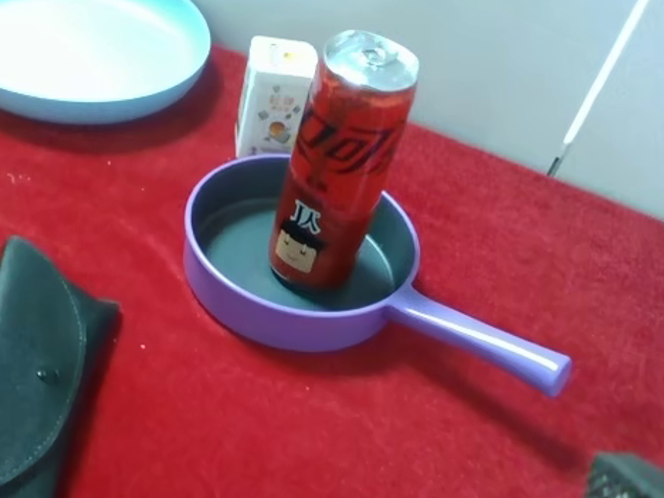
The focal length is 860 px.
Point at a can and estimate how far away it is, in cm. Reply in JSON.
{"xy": [341, 162], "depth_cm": 45.2}
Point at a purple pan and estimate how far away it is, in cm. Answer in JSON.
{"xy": [302, 324], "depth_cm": 48.0}
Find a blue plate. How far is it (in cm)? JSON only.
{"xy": [64, 41], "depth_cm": 68.3}
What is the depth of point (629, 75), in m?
0.622
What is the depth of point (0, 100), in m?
0.595
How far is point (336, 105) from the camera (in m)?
0.430
